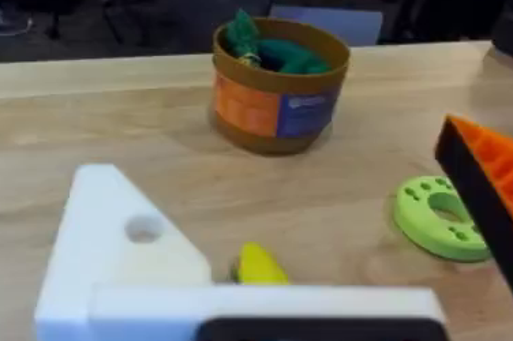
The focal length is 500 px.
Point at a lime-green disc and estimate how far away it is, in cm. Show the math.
Pixel: (445, 217)
Endpoints: (409, 178), (455, 260)
Span in the image = √((455 - 409)² + (260 - 178)²) = 94 px
Physical span ≈ 8.2 cm
Distance from the camera = focal length · physical span / span in the image = 500 · 8.2 / 94 = 43.6 cm
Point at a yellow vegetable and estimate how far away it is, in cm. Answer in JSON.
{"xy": [261, 266], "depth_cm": 34.9}
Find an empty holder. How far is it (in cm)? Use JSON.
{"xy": [273, 112], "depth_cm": 46.8}
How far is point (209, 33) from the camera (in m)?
1.443
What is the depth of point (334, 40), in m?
0.525
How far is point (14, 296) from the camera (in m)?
0.345
